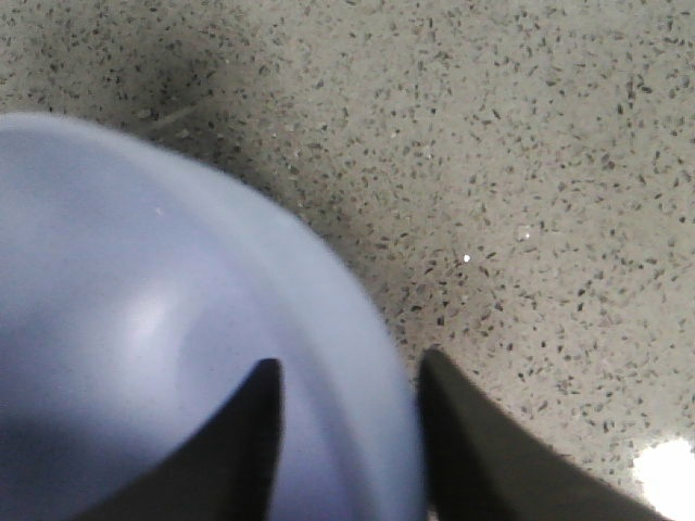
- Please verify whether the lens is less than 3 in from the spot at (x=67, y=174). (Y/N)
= N.
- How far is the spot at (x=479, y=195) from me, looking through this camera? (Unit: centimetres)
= 17.7
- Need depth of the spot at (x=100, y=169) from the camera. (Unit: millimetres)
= 142
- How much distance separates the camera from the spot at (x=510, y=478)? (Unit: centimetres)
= 6.9
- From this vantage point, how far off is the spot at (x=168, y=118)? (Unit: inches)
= 7.6
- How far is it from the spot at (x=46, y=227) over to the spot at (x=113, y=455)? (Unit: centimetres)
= 7.9
